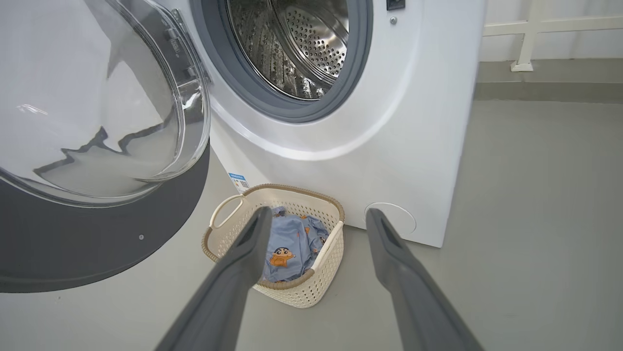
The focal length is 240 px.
Find the distance between point (412,179) and the camera. Measure in meters. -> 0.402 m.
Kindly provide the distance between point (190,17) and the small blue label sticker at (238,182). Measure in meters. -> 0.418 m.
I want the one farther from the camera, the small blue label sticker at (238,182) or point (190,17). -> The small blue label sticker at (238,182).
Compute the depth of point (271,192) in camera coordinates. Measure in meters. -> 0.608 m.
Which is nearer to us in this shot, point (439,161) or point (129,299)? -> Point (439,161).
Give the depth of point (489,166) relative to the camera. Measure in meters. -> 0.635 m.
